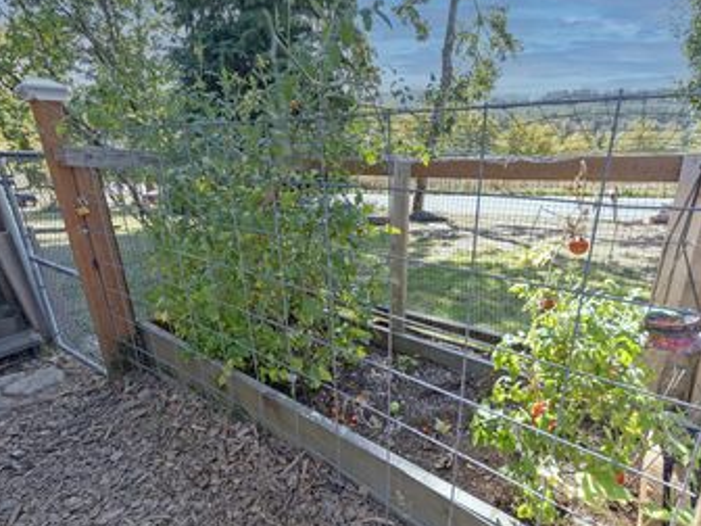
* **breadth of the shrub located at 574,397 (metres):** 0.54
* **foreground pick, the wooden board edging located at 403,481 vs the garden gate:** wooden board edging
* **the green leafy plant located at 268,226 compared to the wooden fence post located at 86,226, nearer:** green leafy plant
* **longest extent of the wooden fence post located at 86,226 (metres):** 1.39
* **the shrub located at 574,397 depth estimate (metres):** 1.46
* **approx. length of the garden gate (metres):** 1.36
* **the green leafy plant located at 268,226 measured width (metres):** 1.21
